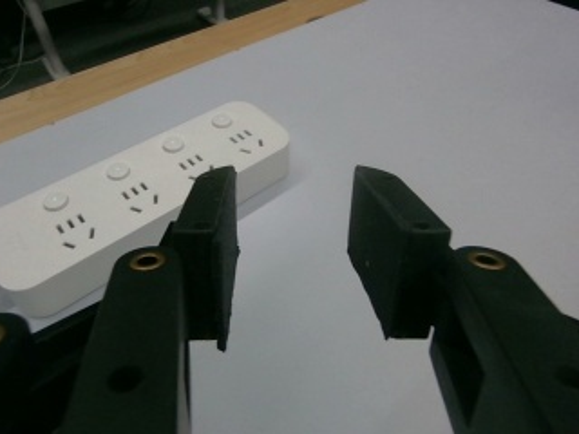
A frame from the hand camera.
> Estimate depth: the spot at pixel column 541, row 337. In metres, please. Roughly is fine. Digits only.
0.06
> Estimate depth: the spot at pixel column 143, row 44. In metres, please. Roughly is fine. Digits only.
1.73
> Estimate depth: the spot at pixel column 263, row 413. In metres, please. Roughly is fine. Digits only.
0.20
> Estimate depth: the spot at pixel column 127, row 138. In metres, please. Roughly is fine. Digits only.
0.32
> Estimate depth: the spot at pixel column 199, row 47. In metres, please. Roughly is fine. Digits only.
0.46
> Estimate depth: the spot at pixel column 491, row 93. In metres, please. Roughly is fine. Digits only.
0.40
